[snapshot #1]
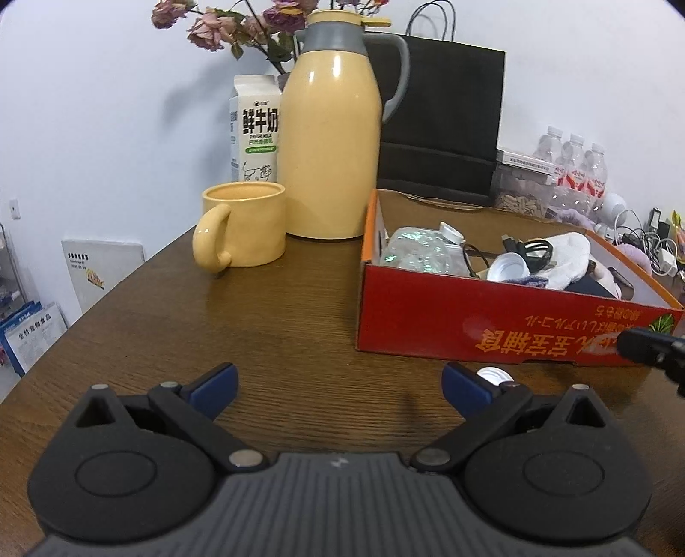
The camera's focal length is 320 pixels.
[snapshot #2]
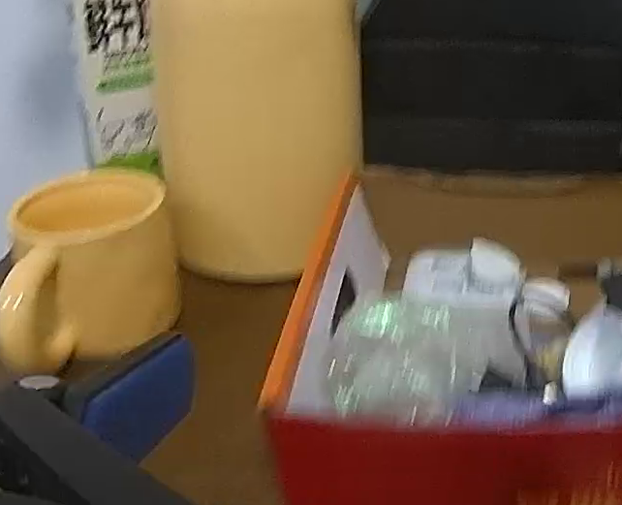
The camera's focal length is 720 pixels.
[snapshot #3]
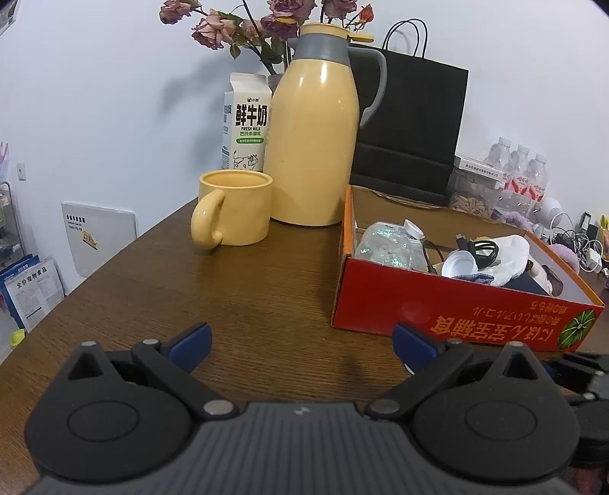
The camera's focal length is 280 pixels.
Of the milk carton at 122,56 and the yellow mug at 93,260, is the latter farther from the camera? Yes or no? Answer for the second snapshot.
No.
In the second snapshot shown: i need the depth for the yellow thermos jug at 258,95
Around 0.417 meters.
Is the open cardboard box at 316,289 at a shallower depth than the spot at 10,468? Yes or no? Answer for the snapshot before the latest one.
No.
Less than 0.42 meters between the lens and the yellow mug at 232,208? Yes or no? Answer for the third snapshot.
Yes.
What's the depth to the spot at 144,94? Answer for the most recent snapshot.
Around 0.600 meters.
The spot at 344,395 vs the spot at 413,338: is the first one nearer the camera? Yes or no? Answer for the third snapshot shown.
No.
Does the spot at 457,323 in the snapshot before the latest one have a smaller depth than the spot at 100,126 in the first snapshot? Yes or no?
Yes.
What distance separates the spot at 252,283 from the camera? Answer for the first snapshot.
Around 0.305 meters.
